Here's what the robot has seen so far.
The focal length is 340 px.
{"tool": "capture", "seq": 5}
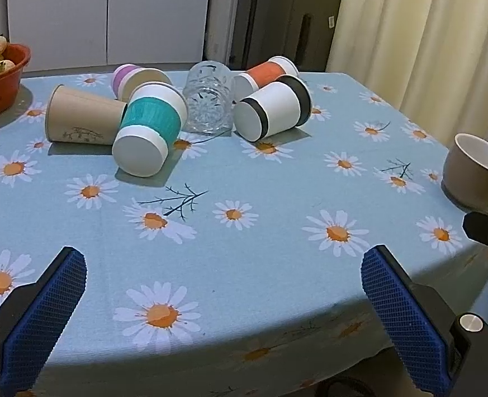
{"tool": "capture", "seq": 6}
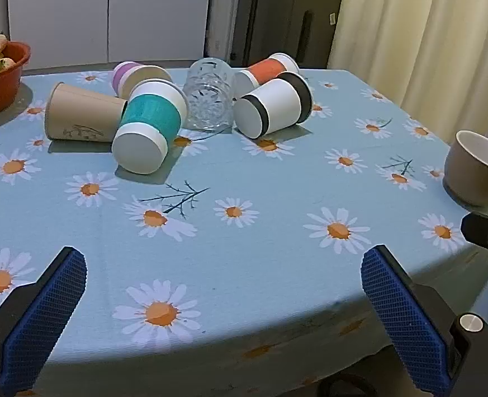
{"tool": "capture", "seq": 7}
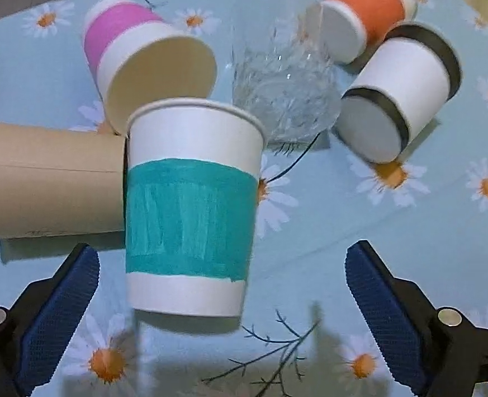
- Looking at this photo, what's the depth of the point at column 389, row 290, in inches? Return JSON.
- {"estimate_in": 3.5}
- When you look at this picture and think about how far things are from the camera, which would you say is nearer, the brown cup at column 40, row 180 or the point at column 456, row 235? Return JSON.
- {"estimate": "brown cup at column 40, row 180"}
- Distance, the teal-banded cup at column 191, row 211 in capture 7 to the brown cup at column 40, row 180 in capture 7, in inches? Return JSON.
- {"estimate_in": 2.9}
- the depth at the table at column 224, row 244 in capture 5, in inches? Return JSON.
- {"estimate_in": 11.9}
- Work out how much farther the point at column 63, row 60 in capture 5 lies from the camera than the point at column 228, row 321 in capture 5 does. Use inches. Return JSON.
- {"estimate_in": 47.1}
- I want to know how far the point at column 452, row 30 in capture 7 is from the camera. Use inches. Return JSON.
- {"estimate_in": 13.1}
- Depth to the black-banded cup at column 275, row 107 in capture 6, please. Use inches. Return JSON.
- {"estimate_in": 16.4}
